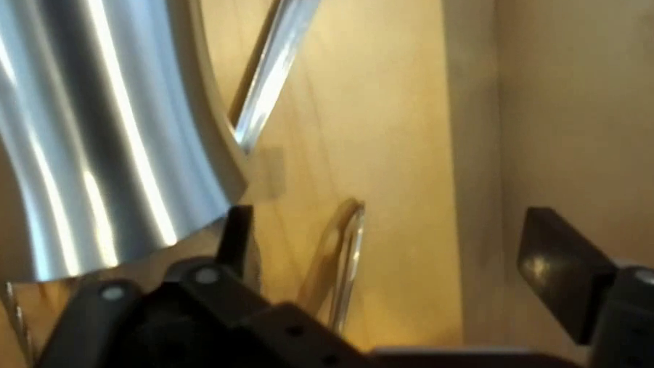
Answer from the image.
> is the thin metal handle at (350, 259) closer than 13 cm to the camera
nope
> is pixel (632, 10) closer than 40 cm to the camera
yep
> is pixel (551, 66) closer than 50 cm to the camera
yep
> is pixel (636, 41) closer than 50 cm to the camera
yep
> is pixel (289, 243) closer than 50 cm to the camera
yep
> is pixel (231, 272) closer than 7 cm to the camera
nope
